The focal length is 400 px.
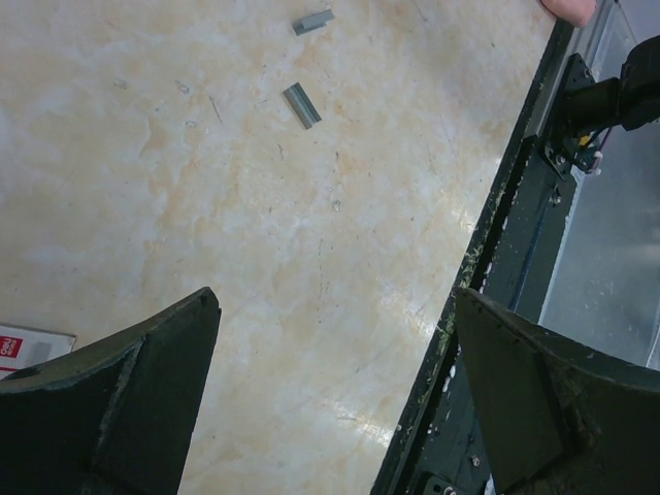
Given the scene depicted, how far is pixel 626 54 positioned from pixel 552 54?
0.836 feet

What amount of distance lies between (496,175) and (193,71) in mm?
358

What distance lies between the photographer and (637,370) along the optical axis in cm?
7.6

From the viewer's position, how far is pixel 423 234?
0.40 meters

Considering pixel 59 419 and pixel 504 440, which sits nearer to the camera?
pixel 59 419

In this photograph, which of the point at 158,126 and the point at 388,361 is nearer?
the point at 158,126

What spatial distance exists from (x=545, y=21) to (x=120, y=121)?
58.0cm

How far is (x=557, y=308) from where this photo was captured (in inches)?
20.91

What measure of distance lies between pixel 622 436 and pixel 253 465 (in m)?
0.28

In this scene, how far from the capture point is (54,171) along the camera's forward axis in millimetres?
229

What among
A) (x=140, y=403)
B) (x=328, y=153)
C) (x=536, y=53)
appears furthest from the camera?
(x=536, y=53)

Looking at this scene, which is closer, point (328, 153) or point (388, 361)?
point (328, 153)

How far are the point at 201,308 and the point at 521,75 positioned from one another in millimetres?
538

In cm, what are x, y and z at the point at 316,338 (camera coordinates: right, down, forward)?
(-1.6, 7.3, 32.6)

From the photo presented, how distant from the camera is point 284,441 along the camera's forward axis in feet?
1.00

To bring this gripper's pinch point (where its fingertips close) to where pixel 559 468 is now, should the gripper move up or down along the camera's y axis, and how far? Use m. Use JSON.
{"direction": "down", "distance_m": 0.025}

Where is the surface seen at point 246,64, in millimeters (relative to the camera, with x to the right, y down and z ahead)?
(-66, -137, 299)

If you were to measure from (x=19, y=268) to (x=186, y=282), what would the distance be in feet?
0.29

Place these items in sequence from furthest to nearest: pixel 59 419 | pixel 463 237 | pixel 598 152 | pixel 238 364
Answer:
pixel 598 152, pixel 463 237, pixel 238 364, pixel 59 419

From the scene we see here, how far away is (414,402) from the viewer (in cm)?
38.8

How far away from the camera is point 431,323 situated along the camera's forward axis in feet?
1.32

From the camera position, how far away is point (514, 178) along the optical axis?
50.2 centimetres

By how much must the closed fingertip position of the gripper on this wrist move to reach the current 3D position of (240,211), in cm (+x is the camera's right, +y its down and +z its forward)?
(-7.0, -4.6, 14.3)

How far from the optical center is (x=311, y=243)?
326mm

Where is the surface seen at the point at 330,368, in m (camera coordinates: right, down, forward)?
(-0.004, 0.099, 0.333)

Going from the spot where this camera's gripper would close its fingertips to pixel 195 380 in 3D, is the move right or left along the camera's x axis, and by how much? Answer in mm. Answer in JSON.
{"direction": "left", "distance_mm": 44}

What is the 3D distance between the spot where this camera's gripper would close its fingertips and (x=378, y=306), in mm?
222
